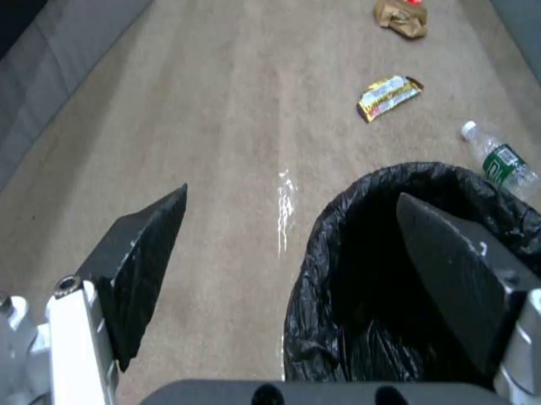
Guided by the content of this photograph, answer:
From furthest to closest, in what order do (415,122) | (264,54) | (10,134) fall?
(264,54) → (415,122) → (10,134)

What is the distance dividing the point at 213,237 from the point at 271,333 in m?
0.18

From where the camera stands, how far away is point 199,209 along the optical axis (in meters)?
0.58

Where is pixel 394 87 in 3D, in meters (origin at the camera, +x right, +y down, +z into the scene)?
(0.338, -0.238, 0.760)

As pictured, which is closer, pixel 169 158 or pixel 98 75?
pixel 169 158

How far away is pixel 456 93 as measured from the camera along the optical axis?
0.79 metres

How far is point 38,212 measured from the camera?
21.80 inches

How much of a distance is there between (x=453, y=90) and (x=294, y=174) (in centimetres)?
53.4

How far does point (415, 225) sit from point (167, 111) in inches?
27.44

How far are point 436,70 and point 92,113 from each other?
0.97m

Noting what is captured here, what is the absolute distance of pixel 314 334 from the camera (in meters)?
0.23

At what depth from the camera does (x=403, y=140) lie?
0.69 m

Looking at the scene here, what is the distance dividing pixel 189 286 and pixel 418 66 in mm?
807

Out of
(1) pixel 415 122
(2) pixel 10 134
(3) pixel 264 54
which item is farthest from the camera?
(3) pixel 264 54

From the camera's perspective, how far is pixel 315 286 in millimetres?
248

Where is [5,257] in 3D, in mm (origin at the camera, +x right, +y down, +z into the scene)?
(-498, 78, 510)

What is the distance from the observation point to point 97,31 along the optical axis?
0.74 m

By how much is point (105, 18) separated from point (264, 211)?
62.5 cm

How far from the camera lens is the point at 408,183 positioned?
298 millimetres

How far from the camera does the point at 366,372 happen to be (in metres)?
0.44

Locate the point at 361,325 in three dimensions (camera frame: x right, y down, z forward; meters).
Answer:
(0.148, 0.154, 0.458)

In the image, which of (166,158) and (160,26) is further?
(160,26)

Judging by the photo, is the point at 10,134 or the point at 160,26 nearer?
the point at 10,134
